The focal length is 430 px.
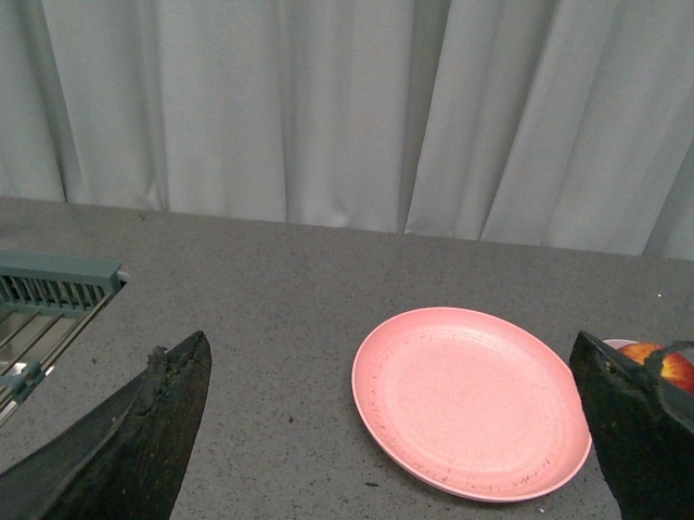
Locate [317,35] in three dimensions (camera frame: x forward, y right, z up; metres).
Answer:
(0.585, -0.040, 0.315)

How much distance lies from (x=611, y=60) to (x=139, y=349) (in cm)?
69.0

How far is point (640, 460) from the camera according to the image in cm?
7.8

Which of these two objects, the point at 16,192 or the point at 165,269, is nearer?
the point at 165,269

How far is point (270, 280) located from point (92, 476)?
550mm

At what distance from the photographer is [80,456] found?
6.3 cm

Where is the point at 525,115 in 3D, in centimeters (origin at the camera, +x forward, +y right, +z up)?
(59.2, 24.7, 20.8)

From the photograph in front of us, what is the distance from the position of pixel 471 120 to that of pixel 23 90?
26.98 inches

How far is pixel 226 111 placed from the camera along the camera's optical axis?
0.652 m

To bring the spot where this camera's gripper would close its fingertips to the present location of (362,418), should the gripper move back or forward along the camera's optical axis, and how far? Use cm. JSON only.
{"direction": "forward", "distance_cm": 27.9}

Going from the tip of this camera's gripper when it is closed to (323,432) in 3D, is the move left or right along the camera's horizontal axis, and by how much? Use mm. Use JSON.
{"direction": "left", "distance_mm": 31}

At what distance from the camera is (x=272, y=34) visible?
1.929 ft

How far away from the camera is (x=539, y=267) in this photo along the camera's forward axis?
665 millimetres

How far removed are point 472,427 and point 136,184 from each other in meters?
0.661

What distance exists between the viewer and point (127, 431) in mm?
68

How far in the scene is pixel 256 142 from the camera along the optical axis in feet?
2.213

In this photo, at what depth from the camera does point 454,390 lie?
442 mm

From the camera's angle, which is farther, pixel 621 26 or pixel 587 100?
pixel 587 100

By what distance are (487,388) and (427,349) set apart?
0.075 m

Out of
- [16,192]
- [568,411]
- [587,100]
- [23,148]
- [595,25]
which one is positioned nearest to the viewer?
[568,411]

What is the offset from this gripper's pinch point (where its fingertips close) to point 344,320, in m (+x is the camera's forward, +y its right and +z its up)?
(0.437, -0.013, -0.048)

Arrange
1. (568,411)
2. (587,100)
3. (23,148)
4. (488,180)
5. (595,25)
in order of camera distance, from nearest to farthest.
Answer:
(568,411), (595,25), (587,100), (488,180), (23,148)

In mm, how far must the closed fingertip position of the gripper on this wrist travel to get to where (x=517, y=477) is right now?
340

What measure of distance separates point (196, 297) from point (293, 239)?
0.193 m

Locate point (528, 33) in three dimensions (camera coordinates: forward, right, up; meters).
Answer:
(0.559, 0.238, 0.304)

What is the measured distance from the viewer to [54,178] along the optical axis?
75.7 cm

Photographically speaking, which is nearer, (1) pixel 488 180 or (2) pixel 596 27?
(2) pixel 596 27
